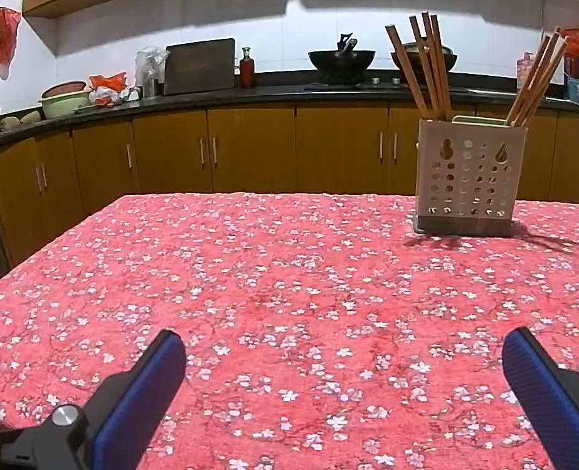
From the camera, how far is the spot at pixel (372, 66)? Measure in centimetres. 187.0 cm.
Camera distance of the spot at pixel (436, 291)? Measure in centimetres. 33.1 cm.
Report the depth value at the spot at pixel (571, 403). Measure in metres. 0.063 m.
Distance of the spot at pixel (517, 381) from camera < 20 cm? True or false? True.
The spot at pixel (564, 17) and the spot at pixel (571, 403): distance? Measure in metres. 2.521 m.
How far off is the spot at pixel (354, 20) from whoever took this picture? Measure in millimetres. 1799 mm.
